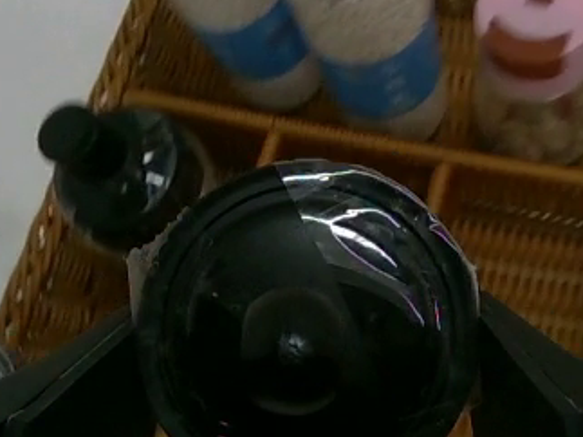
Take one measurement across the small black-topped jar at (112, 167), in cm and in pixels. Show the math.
True size ≈ 5.5 cm
Edge pixels: (65, 214), (165, 117)
Apparent size = √((165 - 65)² + (214 - 117)²) = 139 px
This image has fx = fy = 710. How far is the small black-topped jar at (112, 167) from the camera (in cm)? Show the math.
Depth = focal length × true size / apparent size = 710 × 5.5 / 139 = 28.1 cm
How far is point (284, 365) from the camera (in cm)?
11.4
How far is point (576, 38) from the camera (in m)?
0.26
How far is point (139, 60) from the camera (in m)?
0.38
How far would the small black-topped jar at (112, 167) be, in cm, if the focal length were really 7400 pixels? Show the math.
Depth = focal length × true size / apparent size = 7400 × 5.5 / 139 = 292.8 cm
